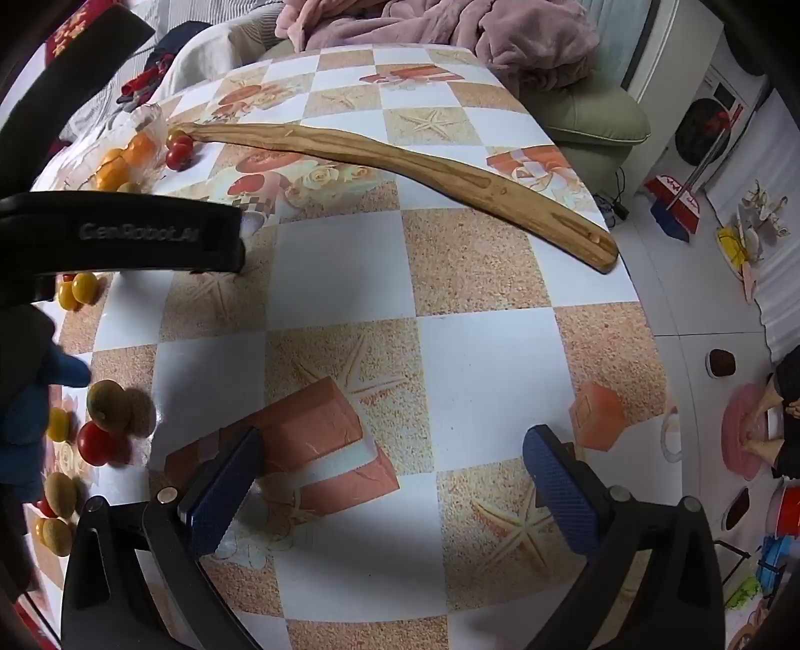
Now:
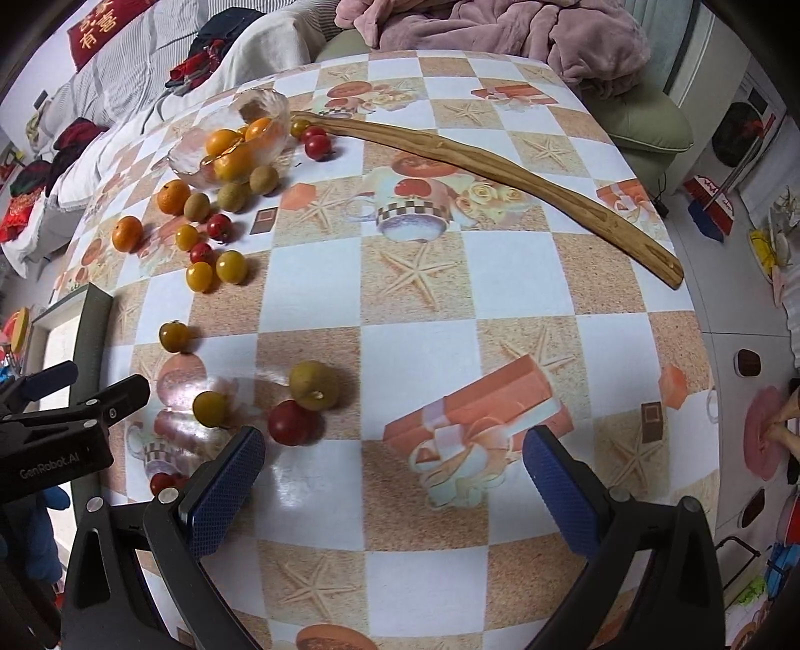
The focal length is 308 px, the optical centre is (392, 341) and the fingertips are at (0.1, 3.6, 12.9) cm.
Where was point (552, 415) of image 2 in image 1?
[361, 466]
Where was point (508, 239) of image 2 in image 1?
[336, 226]
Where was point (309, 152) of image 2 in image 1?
[168, 163]
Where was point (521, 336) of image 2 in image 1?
[323, 351]
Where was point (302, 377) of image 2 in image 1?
[89, 396]
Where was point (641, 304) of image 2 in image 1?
[542, 296]
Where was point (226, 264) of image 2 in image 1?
[78, 283]
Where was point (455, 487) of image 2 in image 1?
[234, 541]
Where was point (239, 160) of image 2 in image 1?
[112, 178]
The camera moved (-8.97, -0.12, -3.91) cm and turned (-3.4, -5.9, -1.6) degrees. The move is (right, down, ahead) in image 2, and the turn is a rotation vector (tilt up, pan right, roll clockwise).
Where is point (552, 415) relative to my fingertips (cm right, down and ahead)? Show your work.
Match in image 1: (361, 466)
Lens distortion: too large to triangulate
Estimated depth ≈ 15.1 cm
Right of the camera ≈ 8.9 cm
Down from the camera ≈ 4.1 cm
Offset = (right, down, depth) - fingertips = (8.9, 4.1, 15.1) - (0.1, 3.6, 12.9) = (8.8, 0.5, 2.2) cm
Between the fingers? no
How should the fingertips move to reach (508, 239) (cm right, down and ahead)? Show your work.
Match in image 1: (336, 226)
Lens distortion: too large to triangulate
Estimated depth ≈ 18.7 cm
Right of the camera ≈ 7.7 cm
Down from the camera ≈ -6.8 cm
Offset = (right, down, depth) - fingertips = (7.7, -6.8, 18.7) - (0.1, 3.6, 12.9) = (7.6, -10.4, 5.8) cm
Between the fingers? no
